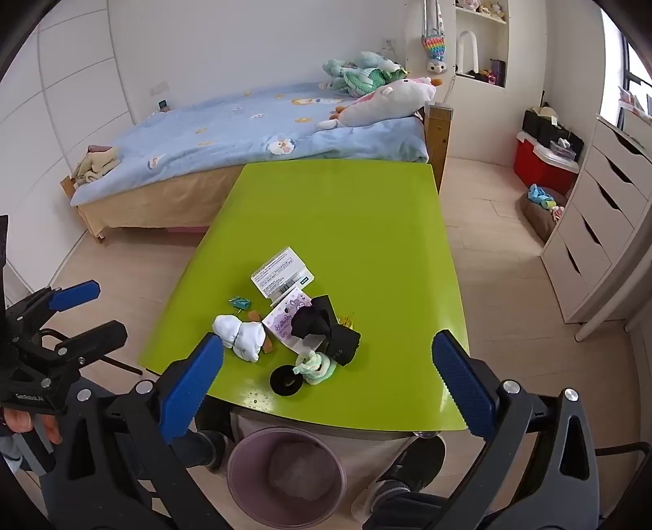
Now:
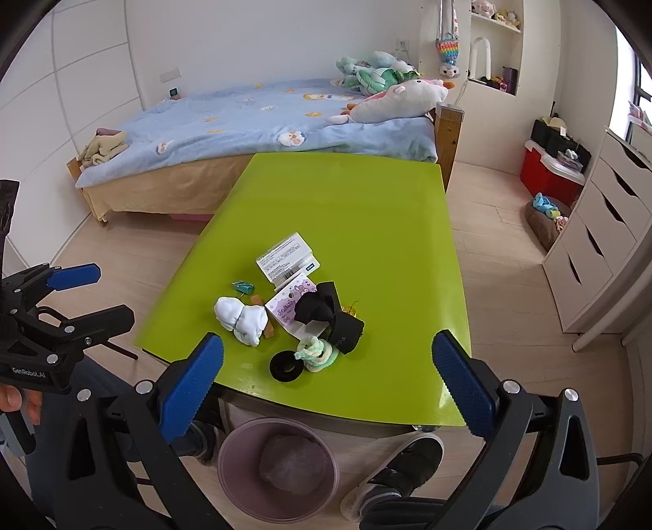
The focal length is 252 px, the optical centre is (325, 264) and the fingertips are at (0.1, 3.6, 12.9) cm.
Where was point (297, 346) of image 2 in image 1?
[295, 360]
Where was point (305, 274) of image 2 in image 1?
[299, 288]
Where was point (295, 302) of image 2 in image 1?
[291, 317]
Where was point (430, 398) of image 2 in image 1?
[430, 404]
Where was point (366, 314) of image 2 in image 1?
[362, 326]
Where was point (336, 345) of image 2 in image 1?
[334, 357]
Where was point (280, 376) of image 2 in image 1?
[281, 390]
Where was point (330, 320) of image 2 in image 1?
[327, 333]
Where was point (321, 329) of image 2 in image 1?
[318, 342]
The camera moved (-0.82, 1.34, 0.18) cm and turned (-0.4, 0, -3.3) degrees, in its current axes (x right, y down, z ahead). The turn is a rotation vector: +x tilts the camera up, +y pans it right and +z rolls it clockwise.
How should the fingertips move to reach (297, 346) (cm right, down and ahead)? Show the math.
Match in image 1: (295, 360)
Lens distortion: too large to triangulate
Estimated depth ≈ 25.9 cm
Right of the camera ≈ -3.1 cm
Down from the camera ≈ 8.8 cm
From the fingertips = (right, down, depth) - fingertips = (-3.1, 8.8, 25.9) - (0.1, 3.6, 12.9) = (-3.2, 5.2, 13.0) cm
Between the fingers? no
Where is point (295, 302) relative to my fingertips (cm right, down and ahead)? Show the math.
Match in image 1: (291, 317)
Lens distortion: small
Corrected for the turn = (291, 317) rotated by (0.4, 0, 3.3) degrees = (288, 313)
Shift in y = 313 - 302 = 11 px
Pixels from centre = 313 - 264 = 49 px
Depth = (focal length × move down - pixels from centre × move ahead) / shift = (252 × 1.34 - 49 × 0.18) / 11 = (337.68 - 8.82) / 11 = 328.86 / 11 = 29.9 cm
Right of the camera ≈ -3.7 cm
Down from the camera ≈ 4.6 cm
From the fingertips = (right, down, depth) - fingertips = (-3.7, 4.6, 29.9) - (0.1, 3.6, 12.9) = (-3.8, 1.0, 17.0) cm
Between the fingers? no
